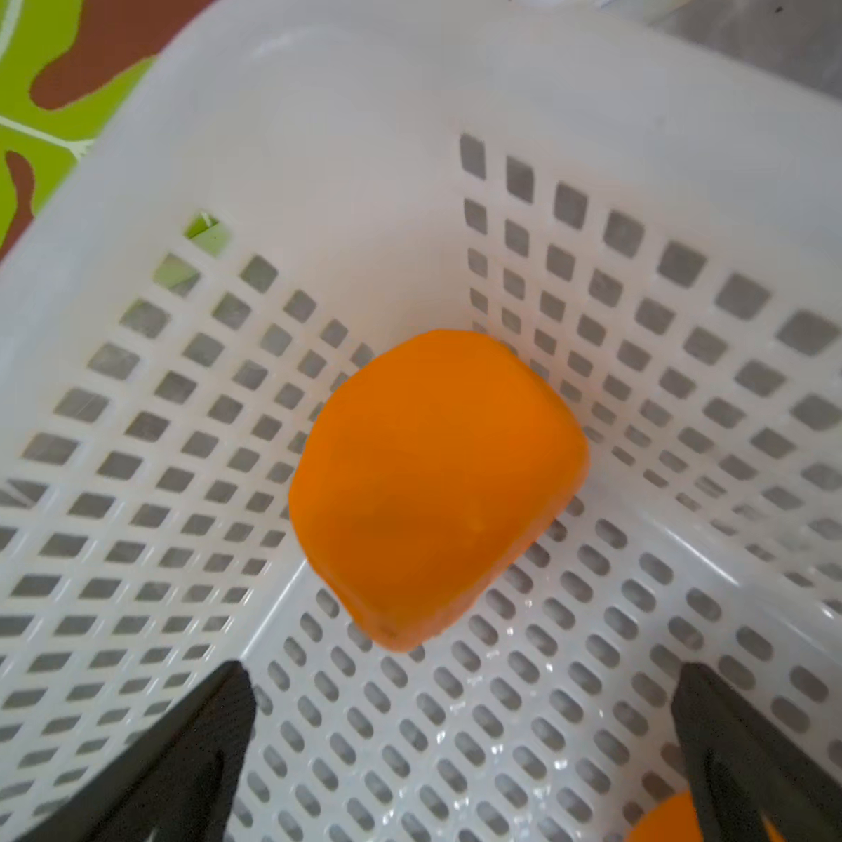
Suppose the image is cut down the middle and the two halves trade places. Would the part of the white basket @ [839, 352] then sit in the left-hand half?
Yes
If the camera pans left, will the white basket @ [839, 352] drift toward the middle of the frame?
No
